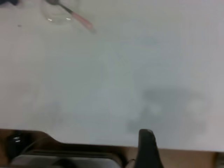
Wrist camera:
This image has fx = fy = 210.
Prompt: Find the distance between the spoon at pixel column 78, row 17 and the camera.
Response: about 48.3 cm

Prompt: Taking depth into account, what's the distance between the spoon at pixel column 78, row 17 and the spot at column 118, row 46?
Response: about 11.1 cm

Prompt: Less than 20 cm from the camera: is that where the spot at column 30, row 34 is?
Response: no

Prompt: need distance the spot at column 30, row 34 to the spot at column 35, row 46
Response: about 3.0 cm

